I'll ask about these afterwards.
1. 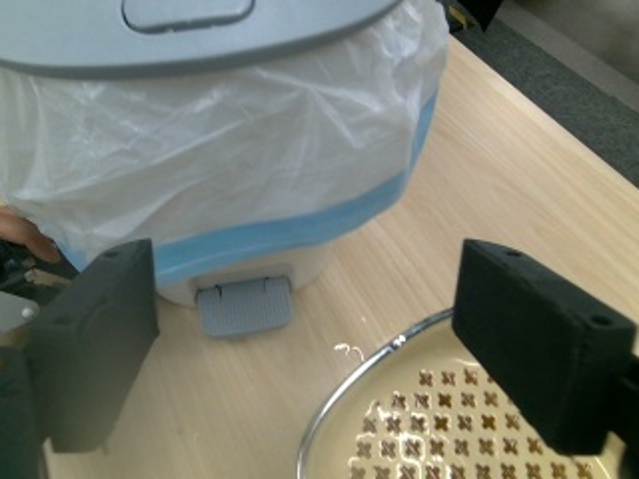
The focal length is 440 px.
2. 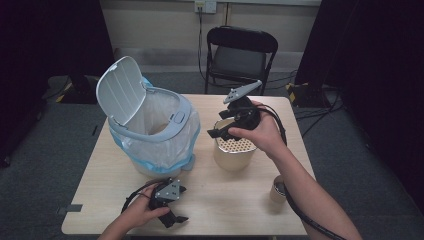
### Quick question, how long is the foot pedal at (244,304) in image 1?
0.067 m.

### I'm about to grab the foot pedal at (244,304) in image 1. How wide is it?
0.039 m wide.

